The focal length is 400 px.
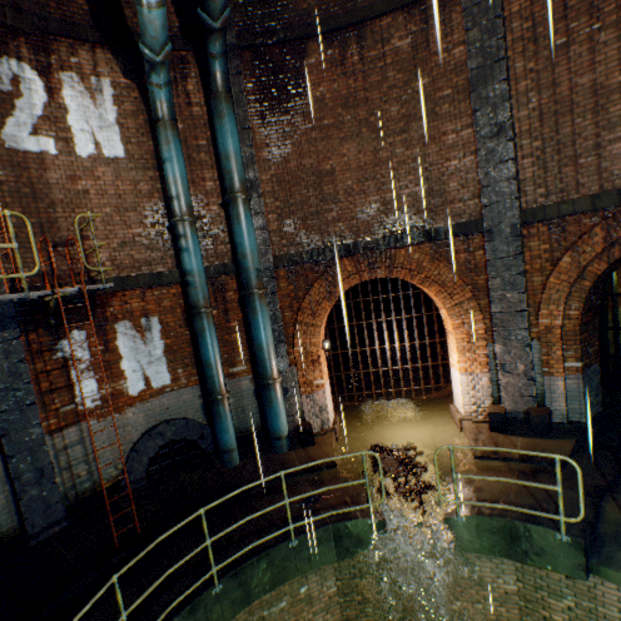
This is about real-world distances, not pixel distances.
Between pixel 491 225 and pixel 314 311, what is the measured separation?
14.0ft

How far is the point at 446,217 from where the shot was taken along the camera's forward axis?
9496mm

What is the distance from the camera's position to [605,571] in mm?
5879

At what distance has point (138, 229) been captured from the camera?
8586mm

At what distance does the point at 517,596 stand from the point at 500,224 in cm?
701

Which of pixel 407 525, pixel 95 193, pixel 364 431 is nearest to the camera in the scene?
pixel 407 525

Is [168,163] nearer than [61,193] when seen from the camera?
No

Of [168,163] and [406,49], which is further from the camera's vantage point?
[406,49]

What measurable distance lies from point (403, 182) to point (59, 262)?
7604mm

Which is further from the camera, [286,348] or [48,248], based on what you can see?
[286,348]

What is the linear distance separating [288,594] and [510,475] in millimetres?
4661

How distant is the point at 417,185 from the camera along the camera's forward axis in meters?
9.61

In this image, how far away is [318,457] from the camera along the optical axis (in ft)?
30.1

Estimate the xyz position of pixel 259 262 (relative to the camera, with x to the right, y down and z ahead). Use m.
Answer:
(-1.21, -1.09, 9.37)

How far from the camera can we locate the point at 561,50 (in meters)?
8.14

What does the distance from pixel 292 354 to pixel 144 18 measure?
7.23m

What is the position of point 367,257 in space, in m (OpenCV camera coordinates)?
(1.33, -1.24, 9.85)

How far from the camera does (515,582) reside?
6.82 metres

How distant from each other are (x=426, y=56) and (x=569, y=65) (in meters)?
2.73

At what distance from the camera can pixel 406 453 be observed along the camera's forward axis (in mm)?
9552

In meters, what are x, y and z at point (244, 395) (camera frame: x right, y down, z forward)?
(-1.65, 2.12, 9.72)

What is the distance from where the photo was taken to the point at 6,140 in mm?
7031

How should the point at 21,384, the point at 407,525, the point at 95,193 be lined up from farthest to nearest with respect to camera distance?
the point at 95,193 → the point at 407,525 → the point at 21,384
